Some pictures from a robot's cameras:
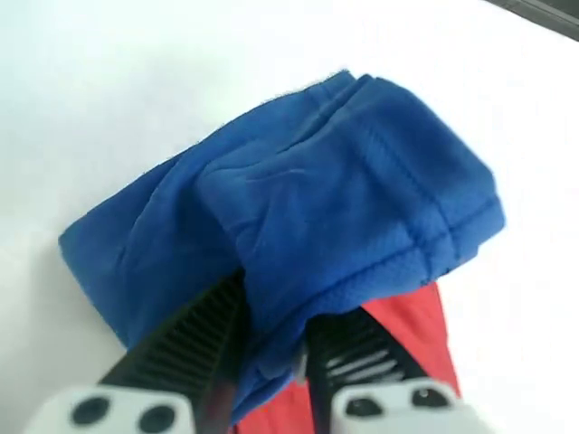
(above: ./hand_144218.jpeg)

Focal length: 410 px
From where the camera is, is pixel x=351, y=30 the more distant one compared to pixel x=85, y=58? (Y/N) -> Y
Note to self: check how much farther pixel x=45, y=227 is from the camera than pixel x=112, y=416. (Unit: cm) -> 16.8
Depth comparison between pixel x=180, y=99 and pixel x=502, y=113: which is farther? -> pixel x=502, y=113
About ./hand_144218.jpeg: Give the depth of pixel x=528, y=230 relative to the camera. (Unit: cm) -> 33.3
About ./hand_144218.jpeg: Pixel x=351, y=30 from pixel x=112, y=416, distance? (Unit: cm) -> 30.4
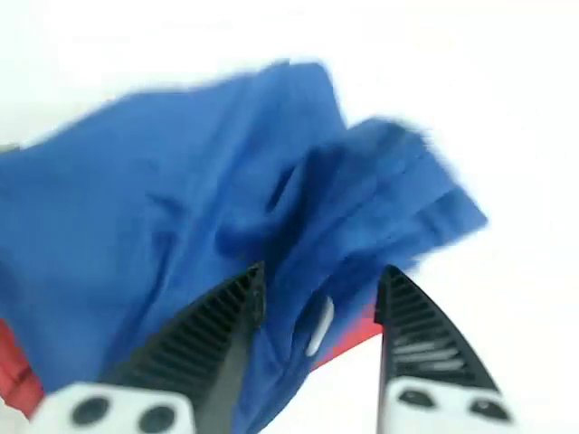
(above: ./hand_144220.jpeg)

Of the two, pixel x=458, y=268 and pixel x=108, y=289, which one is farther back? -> pixel x=458, y=268
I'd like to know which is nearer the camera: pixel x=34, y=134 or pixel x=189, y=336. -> pixel x=189, y=336
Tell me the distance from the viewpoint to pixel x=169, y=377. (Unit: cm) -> 8.5
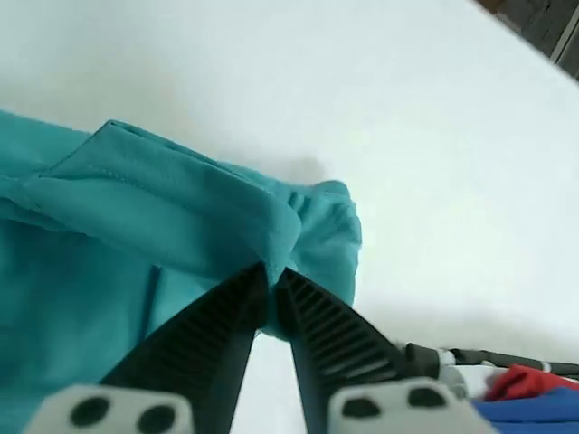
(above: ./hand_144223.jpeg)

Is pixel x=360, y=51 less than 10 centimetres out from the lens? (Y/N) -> N
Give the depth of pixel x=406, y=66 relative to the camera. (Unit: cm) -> 27.9
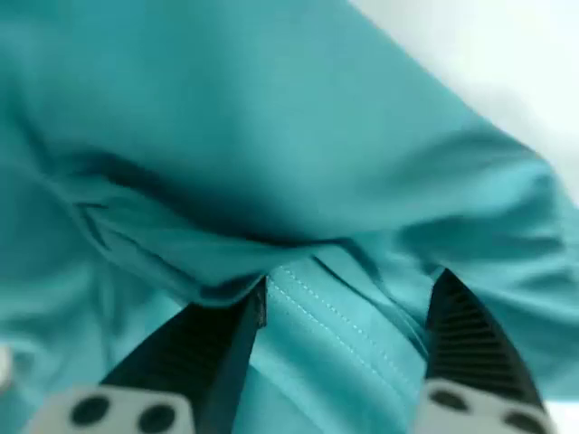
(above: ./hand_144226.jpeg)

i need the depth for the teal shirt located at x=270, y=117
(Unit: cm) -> 12.1
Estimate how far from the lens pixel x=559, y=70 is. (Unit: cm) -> 12.6
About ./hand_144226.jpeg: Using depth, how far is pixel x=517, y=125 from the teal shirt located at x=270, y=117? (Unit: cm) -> 7.8
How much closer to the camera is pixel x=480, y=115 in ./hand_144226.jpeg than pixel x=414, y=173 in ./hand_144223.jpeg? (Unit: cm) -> 14.7
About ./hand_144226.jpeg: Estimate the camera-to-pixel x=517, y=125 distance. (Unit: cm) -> 12.9
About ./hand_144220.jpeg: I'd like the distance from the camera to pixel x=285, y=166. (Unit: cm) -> 18.4
